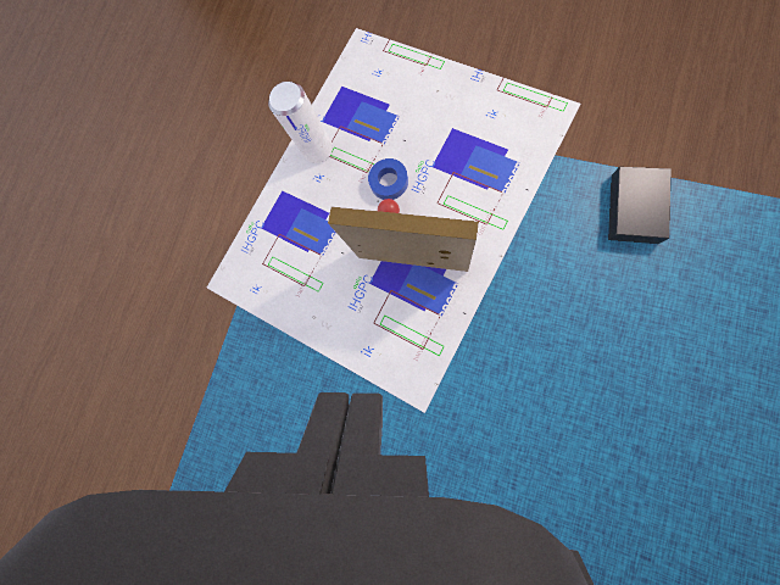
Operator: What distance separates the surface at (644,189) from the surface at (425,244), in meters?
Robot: 0.329
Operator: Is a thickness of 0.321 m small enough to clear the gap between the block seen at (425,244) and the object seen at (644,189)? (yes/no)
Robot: No
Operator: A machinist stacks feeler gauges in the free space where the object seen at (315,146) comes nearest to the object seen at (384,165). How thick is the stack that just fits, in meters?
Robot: 0.083
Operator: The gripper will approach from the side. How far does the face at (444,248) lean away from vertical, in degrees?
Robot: 1
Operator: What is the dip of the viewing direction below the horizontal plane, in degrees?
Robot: 77
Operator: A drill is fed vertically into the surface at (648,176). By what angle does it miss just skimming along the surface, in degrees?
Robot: 90
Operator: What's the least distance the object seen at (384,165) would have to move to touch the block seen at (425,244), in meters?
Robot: 0.080
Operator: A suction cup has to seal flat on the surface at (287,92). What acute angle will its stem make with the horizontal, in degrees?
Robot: 90
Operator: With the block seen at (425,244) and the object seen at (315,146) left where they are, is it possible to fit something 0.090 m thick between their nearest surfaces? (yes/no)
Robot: Yes
